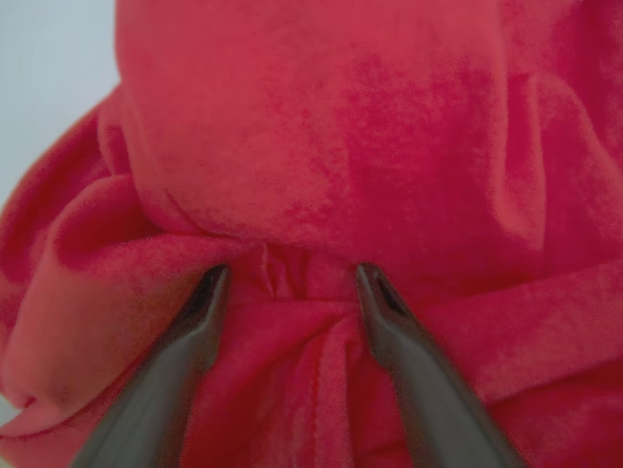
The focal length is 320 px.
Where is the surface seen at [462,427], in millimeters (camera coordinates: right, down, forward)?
(28, 36, 58)

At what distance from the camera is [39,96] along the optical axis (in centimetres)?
10.1

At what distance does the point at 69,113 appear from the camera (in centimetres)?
10.3

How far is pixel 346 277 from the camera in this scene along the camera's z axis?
0.101m

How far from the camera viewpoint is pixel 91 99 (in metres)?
0.104

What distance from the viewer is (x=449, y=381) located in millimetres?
66

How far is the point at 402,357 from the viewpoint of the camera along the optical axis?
0.074m

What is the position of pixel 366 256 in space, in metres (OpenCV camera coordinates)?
(0.017, 0.007, 0.101)

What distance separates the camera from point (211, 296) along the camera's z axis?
0.277 feet

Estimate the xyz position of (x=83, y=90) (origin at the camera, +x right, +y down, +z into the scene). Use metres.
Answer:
(-0.078, -0.049, 0.103)

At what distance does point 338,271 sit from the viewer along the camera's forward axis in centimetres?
10.0

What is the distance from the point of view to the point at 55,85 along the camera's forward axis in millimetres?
101

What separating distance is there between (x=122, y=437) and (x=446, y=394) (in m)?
0.063
